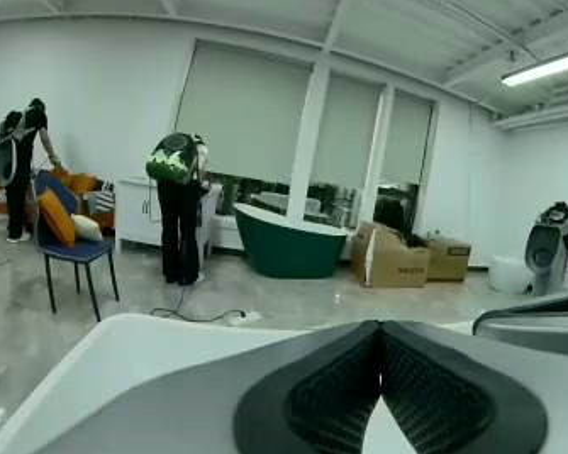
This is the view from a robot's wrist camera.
1. How far from the camera would you say the spot at (300,99) is? A rough figure will do. Use a full sentence.
The picture puts the spot at (300,99) at a depth of 3.0 m.
2. How far from the camera would you say the spot at (351,63) is? A rough figure will do. Use a full sentence.
The picture puts the spot at (351,63) at a depth of 2.7 m.
3. How far from the camera would you say the spot at (390,161) is? A rough figure will do. Use a full sentence.
The picture puts the spot at (390,161) at a depth of 3.1 m.
4. How far from the camera would you say the spot at (562,148) is? A rough figure will do. Use a full sentence.
The picture puts the spot at (562,148) at a depth of 1.9 m.
5. How far from the camera would you say the spot at (139,136) is? A rough figure will do. Use a full sentence.
The picture puts the spot at (139,136) at a depth of 3.0 m.
